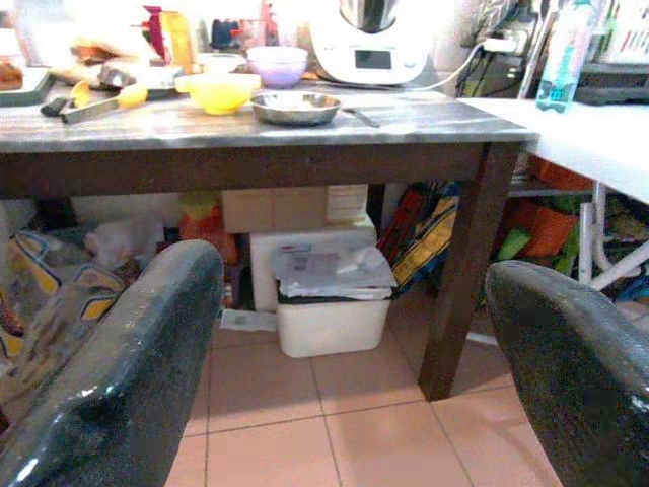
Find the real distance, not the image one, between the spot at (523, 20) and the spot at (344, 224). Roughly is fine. around 73 cm
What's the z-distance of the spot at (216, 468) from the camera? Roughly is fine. around 89 cm
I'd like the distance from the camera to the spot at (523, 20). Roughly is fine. around 108 cm
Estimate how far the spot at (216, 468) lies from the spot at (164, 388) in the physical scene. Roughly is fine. around 97 cm
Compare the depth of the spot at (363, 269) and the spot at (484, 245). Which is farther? the spot at (363, 269)
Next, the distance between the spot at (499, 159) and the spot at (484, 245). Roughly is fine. around 18 cm
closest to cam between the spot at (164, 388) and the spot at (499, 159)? the spot at (164, 388)
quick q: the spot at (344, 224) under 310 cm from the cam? yes
